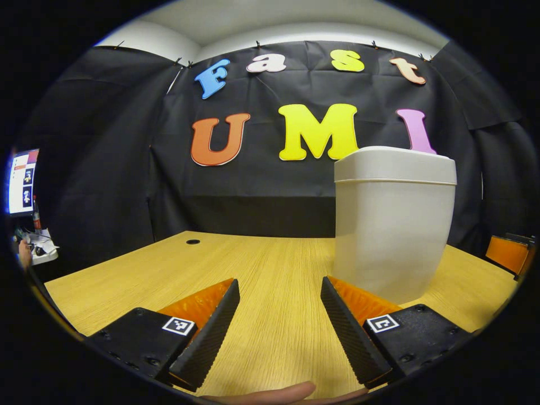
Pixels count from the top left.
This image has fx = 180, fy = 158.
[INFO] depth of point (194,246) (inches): 22.3
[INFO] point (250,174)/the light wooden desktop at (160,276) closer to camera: light wooden desktop at (160,276)
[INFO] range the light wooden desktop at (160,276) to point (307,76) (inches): 40.0
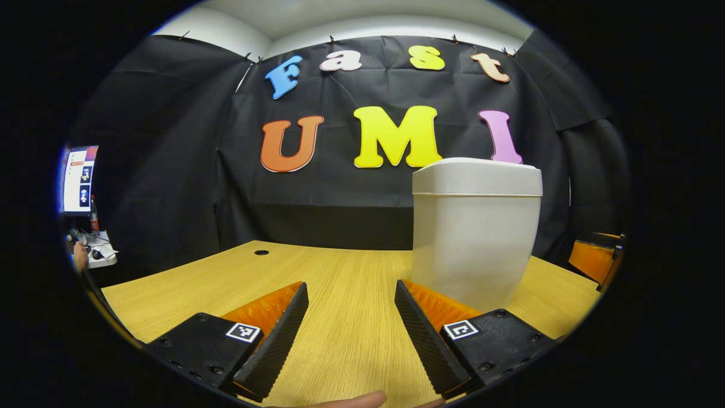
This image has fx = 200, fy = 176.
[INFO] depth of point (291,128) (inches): 29.3
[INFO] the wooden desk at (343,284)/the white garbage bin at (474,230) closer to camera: white garbage bin
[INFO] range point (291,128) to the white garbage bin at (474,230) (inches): 32.2
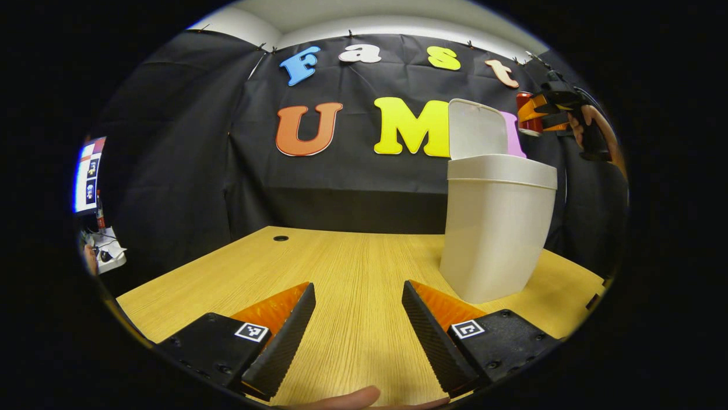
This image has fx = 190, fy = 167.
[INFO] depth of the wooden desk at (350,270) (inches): 15.2
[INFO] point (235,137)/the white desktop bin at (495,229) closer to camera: white desktop bin at (495,229)
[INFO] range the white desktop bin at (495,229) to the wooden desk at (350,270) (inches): 11.9
